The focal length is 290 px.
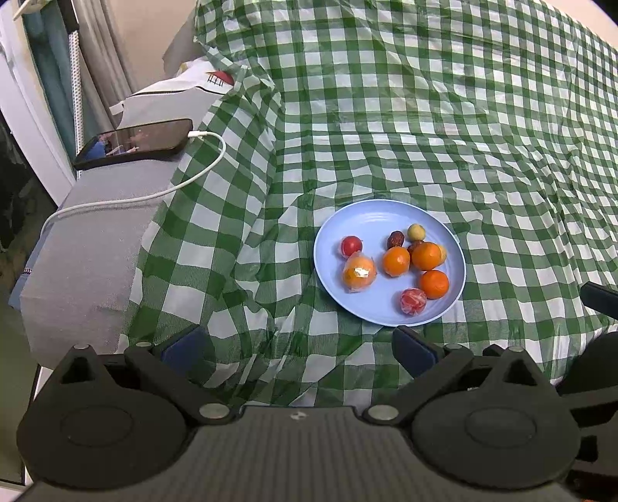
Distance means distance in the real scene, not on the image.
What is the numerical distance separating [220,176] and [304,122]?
0.34 m

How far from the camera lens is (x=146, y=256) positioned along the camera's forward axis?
22.9 cm

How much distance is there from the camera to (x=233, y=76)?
1.452 ft

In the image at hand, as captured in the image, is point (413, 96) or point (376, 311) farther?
point (413, 96)

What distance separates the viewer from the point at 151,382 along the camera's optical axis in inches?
2.68

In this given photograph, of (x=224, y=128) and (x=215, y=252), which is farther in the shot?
(x=224, y=128)

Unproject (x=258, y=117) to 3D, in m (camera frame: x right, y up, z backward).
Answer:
(-0.080, 0.267, -0.500)

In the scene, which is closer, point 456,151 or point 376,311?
point 376,311

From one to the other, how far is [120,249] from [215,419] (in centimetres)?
21.7

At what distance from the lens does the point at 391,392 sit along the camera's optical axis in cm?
26.3

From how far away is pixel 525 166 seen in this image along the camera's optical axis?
0.47m

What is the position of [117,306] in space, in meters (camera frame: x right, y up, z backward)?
(-0.141, -0.038, -0.187)

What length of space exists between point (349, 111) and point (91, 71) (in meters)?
0.74

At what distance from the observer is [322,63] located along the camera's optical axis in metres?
0.53

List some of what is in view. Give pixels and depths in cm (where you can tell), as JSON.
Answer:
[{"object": "red tomato", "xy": [352, 245], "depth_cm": 35.7}, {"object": "white cable", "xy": [186, 182]}, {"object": "phone", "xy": [135, 144], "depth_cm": 29.0}, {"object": "brown date", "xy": [395, 240], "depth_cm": 36.7}, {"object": "checked cloth", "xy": [444, 116], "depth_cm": 55.5}, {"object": "grey armrest", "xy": [85, 247], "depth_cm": 20.9}]

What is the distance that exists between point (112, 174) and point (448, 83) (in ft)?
2.34

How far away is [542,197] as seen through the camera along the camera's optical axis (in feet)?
1.39

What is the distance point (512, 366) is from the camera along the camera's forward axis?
71 mm
